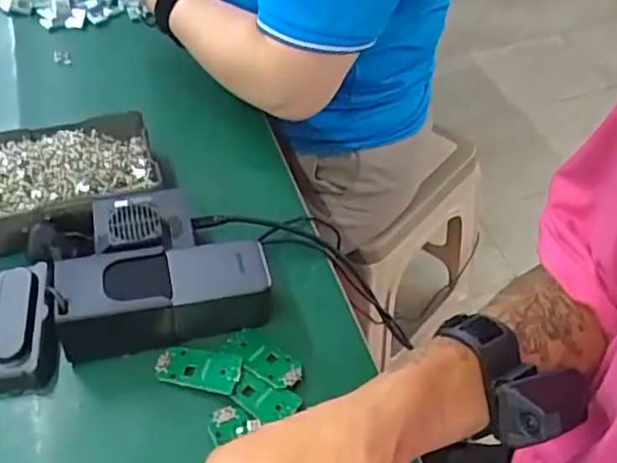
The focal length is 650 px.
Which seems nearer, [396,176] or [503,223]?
[396,176]

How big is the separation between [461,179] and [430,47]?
294 mm

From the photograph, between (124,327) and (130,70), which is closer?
(124,327)

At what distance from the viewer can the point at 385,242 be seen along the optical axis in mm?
927

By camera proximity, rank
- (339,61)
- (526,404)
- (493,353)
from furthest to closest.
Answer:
(339,61)
(493,353)
(526,404)

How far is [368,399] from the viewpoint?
32.9 centimetres

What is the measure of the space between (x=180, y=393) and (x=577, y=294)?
0.286 meters

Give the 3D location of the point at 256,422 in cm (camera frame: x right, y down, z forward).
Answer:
(-3.7, 13.6, 46.6)

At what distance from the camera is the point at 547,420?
332 mm

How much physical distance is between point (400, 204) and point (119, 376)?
50.1 cm

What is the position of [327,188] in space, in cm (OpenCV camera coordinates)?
(2.4, -5.3, 81.7)

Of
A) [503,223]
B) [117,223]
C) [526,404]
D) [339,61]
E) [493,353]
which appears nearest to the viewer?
[526,404]

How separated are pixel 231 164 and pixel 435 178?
421 millimetres

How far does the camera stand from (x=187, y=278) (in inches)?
19.30

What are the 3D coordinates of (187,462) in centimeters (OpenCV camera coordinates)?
(-8.3, 15.8, 44.6)

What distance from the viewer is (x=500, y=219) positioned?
61.68 inches

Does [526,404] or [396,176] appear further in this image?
[396,176]

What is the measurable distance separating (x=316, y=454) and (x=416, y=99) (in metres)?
0.577

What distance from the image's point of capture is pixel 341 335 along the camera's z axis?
0.521 m

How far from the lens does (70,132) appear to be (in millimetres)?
599

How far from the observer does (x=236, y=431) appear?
456 millimetres

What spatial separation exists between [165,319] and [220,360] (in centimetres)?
5.2

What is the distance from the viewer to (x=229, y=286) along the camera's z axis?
49.0 centimetres
